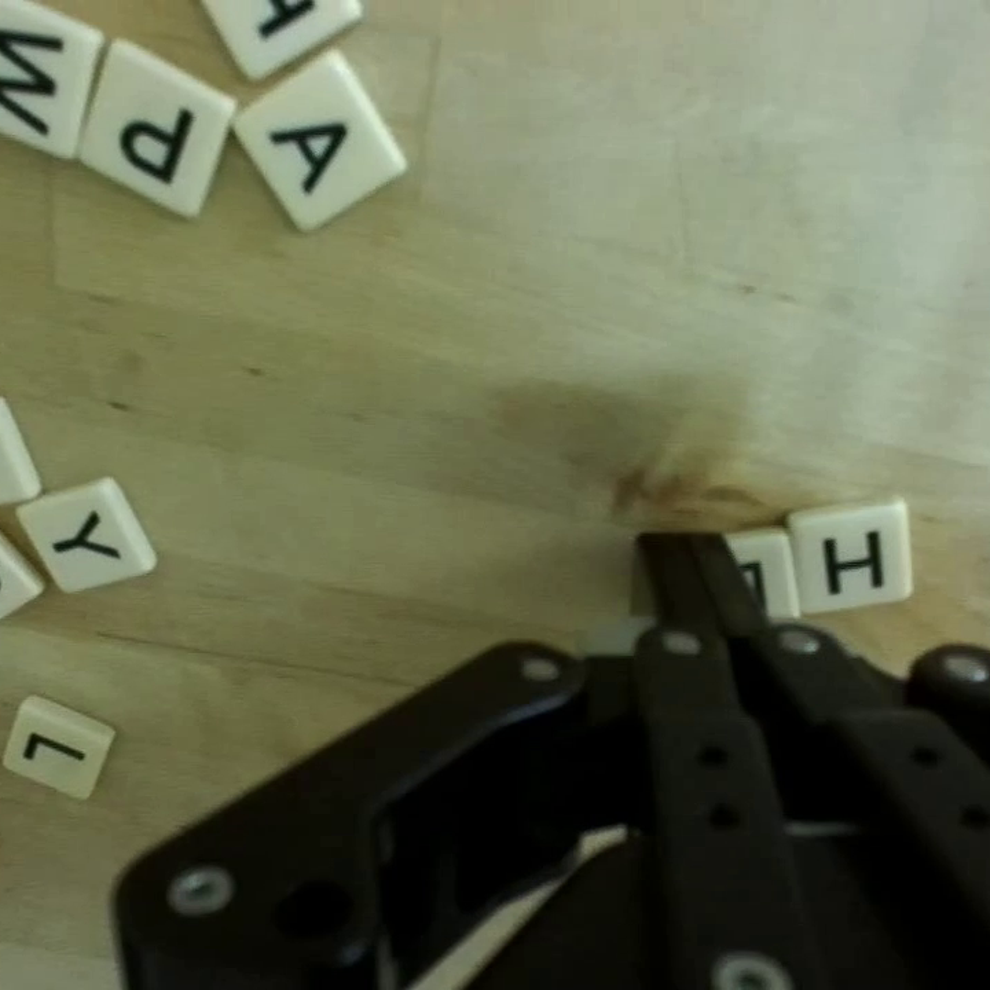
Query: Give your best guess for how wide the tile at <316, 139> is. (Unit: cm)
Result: 1.9 centimeters or so.
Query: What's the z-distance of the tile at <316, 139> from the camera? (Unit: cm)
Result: Maybe 14.3 centimeters.
